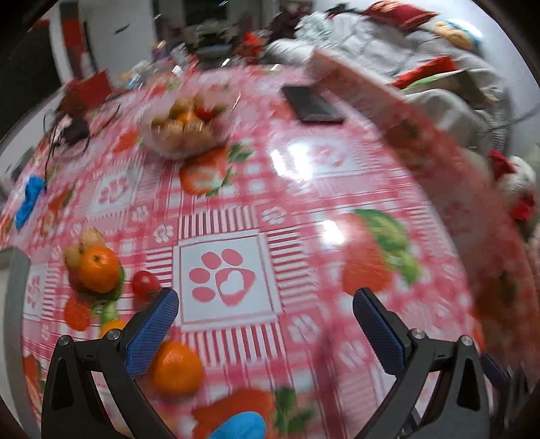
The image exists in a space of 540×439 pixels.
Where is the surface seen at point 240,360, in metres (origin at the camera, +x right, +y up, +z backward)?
(-0.016, -0.084, -0.115)

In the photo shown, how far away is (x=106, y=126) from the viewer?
1.312 feet

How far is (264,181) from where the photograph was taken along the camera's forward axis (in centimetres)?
21.5

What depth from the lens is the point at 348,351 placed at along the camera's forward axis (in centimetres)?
11.5

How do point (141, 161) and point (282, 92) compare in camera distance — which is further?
point (282, 92)

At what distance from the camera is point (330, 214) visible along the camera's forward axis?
186 millimetres

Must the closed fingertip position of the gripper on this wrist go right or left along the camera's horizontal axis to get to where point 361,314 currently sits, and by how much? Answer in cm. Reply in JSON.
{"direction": "right", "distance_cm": 5.2}

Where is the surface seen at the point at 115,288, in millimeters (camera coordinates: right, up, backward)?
(-132, -51, -143)

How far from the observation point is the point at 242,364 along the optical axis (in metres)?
0.11

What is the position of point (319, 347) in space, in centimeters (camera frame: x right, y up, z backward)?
(3.6, -7.8, -11.9)

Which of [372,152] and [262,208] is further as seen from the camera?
[372,152]

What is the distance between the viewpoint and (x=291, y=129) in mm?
286

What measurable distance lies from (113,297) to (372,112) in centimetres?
43.2

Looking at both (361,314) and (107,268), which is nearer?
(361,314)

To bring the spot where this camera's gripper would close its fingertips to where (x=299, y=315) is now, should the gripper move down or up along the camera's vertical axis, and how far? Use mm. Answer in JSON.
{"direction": "down", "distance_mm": 24}

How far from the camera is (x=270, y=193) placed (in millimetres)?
204

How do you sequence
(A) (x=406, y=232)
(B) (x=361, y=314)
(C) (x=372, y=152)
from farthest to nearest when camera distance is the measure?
(C) (x=372, y=152), (A) (x=406, y=232), (B) (x=361, y=314)

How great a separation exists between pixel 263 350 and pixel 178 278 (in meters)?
0.08

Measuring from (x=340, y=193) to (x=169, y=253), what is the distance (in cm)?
17.4

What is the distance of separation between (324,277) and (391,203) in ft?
0.39

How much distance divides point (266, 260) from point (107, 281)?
13.0cm

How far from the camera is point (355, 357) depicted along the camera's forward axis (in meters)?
0.11

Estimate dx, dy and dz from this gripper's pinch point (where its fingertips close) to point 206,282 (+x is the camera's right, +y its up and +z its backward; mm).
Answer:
(-44, -4, -19)

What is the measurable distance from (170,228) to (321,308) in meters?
0.15

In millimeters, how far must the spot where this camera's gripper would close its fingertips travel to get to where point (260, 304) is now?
19

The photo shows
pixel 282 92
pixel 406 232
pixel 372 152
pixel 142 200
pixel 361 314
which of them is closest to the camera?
pixel 361 314

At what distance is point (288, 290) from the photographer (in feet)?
0.47
